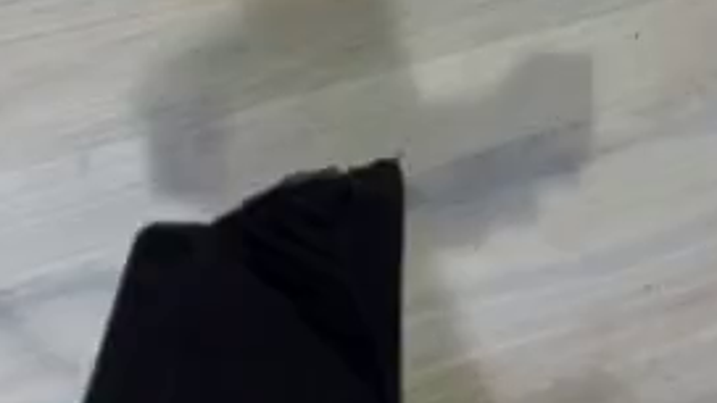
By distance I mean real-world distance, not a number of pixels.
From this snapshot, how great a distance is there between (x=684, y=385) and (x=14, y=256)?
1.053 feet

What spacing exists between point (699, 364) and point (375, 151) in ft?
0.65

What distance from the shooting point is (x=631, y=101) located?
444 millimetres

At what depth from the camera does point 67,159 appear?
409 mm

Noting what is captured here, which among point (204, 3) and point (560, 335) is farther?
point (560, 335)

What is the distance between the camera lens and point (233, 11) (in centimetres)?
40.7

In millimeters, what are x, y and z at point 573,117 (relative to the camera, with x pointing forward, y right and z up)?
(441, 100, 39)

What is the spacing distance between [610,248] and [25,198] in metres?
0.27

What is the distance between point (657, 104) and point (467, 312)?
133mm

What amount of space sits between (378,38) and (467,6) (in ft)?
0.14

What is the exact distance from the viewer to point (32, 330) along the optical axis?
1.387 feet

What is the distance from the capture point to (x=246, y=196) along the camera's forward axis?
16.68 inches

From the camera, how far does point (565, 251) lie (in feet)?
1.49

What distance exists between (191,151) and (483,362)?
169 millimetres

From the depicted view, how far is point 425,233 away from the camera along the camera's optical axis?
441mm

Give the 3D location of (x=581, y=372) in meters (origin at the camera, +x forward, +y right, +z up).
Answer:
(0.470, 0.108, -0.082)

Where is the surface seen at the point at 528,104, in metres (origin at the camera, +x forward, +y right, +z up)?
(0.437, 0.079, 0.045)

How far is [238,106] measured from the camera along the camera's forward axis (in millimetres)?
416

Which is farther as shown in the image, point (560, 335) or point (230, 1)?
point (560, 335)

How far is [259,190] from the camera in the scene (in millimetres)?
424
